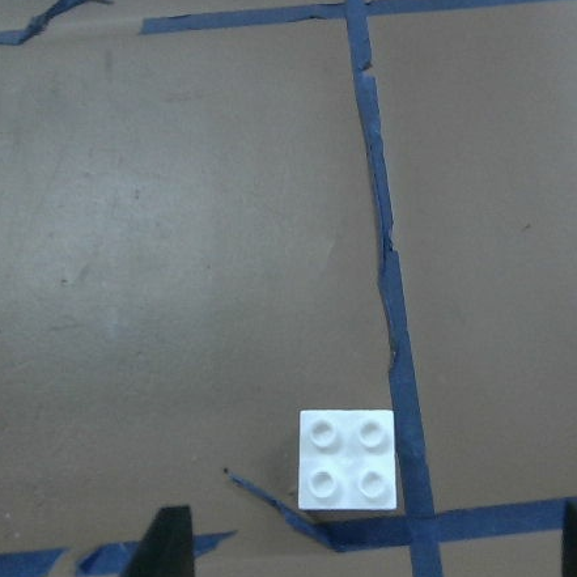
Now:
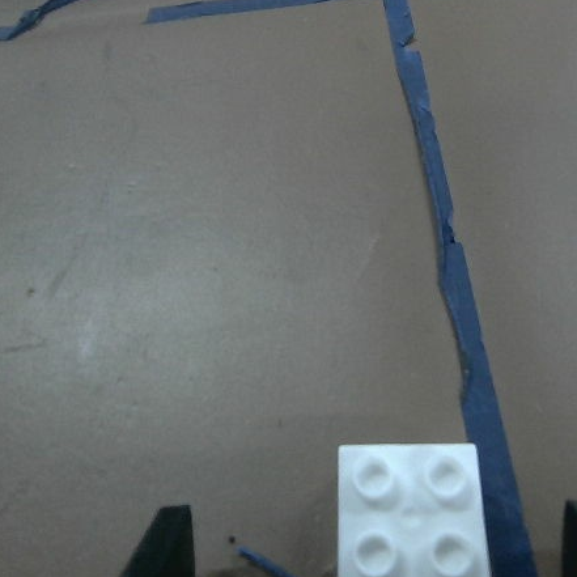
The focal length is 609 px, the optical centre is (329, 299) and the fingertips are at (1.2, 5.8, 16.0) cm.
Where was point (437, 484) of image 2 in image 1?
[365, 437]
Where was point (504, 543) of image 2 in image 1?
[412, 473]
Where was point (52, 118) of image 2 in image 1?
[66, 126]
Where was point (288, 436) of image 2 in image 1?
[265, 398]
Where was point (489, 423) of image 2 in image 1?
[408, 390]
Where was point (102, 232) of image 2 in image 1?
[117, 232]
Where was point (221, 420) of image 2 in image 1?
[216, 386]
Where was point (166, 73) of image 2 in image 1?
[161, 86]
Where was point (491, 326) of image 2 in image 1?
[414, 318]
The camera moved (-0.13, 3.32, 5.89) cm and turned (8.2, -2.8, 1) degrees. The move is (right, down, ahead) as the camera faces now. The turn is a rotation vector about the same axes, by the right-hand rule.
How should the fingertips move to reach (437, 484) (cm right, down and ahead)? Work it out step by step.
In image 1: (365, 437)
Lens distortion: small
With the camera's turn undone = (365, 437) rotated by (-8.2, 2.8, -1) degrees = (401, 532)
Disparity in y = 532 − 484 = 48 px
Pixels from centre = 532 − 299 = 233 px
Depth = (focal length × move down − pixels from centre × move ahead) ÷ disparity = (609 × 3.32 − 233 × 5.89) ÷ 48 = (2021.88 − 1372.37) ÷ 48 = 649.51 ÷ 48 = 13.5 cm
Right of the camera = (x − centre x) × depth ÷ focal length = (437 − 329) × 13.5 ÷ 609 = 2.4 cm
Down from the camera = (y − centre y) × depth ÷ focal length = (484 − 299) × 13.5 ÷ 609 = 4.1 cm
From the fingertips = (right, down, depth) − fingertips = (2.4, 4.1, 13.5) − (1.2, 5.8, 16.0) = (1.2, -1.7, -2.5) cm
Is that point where the fingertips would close? no
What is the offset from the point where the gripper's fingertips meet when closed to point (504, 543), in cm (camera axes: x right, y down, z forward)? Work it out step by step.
In image 1: (412, 473)
Lens distortion: small
With the camera's turn undone = (412, 473) rotated by (-8.2, 2.8, -1) degrees = (452, 572)
Disparity in x = 452 − 504 = -52 px
Pixels from centre = 452 − 329 = 123 px
Depth = (focal length × move right − pixels from centre × move ahead) ÷ disparity = (609 × (-0.13) − 123 × 5.89) ÷ (-52) = (-79.17 − 724.47) ÷ (-52) = -803.64 ÷ (-52) = 15.5 cm
Right of the camera = (x − centre x) × depth ÷ focal length = (504 − 329) × 15.5 ÷ 609 = 4.5 cm
Down from the camera = (y − centre y) × depth ÷ focal length = (543 − 299) × 15.5 ÷ 609 = 6.2 cm
From the fingertips = (right, down, depth) − fingertips = (4.5, 6.2, 15.5) − (1.2, 5.8, 16.0) = (3.3, 0.4, -0.5) cm
Is that point where the fingertips would close? maybe
